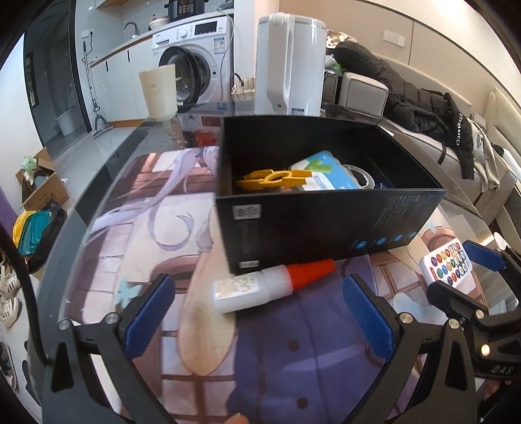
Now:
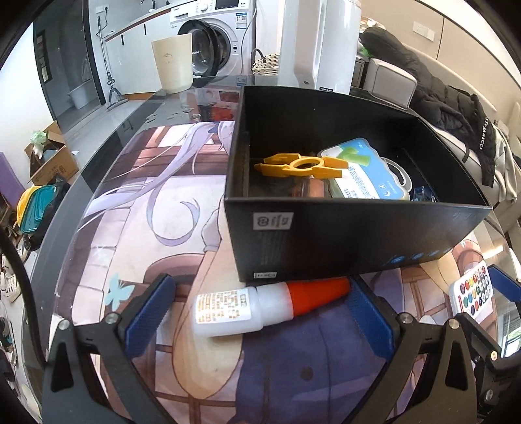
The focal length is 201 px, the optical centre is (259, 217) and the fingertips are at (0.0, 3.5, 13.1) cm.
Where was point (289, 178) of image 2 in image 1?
[265, 190]
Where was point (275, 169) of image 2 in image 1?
[253, 183]
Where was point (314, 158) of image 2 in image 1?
[284, 172]
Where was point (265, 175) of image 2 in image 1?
[245, 189]
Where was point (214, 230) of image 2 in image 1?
[206, 236]
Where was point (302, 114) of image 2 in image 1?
[273, 138]
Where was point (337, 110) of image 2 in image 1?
[304, 130]
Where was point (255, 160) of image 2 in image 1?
[236, 178]
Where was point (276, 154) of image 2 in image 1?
[253, 171]
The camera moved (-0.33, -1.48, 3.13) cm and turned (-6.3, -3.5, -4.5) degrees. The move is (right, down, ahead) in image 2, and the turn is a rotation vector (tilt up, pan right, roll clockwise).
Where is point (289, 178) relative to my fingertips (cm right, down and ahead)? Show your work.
Match in image 1: (265, 190)
Lens distortion: small
With the camera's turn undone = (265, 190) rotated by (6.3, 3.5, 4.5) degrees = (281, 168)
Disparity in y = 168 - 178 = -10 px
Pixels from centre = 168 - 217 = -49 px
Depth = (focal length * move down - pixels from centre * move ahead) / disparity = (201 * (-1.48) - (-49) * 3.13) / (-10) = (-297.48 - (-153.37)) / (-10) = -144.11 / (-10) = 14.4 cm
Right of the camera = (x - centre x) * depth / focal length = (289 - 259) * 14.4 / 201 = 2.1 cm
Down from the camera = (y - centre y) * depth / focal length = (178 - 217) * 14.4 / 201 = -2.8 cm
From the fingertips = (right, down, depth) - fingertips = (2.1, -2.8, 14.4) - (0.0, 3.5, 13.1) = (2.1, -6.3, 1.3) cm
If I closed now, would that point be between the fingertips? no
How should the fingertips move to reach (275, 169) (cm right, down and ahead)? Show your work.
Match in image 1: (253, 183)
Lens distortion: small
With the camera's turn undone = (253, 183) rotated by (6.3, 3.5, 4.5) degrees = (269, 160)
Disparity in y = 160 - 169 = -9 px, too small to triangulate
Depth ~ 15.0 cm
Right of the camera = (x - centre x) * depth / focal length = (275 - 259) * 15.0 / 201 = 1.2 cm
Down from the camera = (y - centre y) * depth / focal length = (169 - 217) * 15.0 / 201 = -3.6 cm
From the fingertips = (right, down, depth) - fingertips = (1.2, -3.6, 15.0) - (0.0, 3.5, 13.1) = (1.2, -7.1, 1.9) cm
If I closed now, would that point be between the fingertips? no
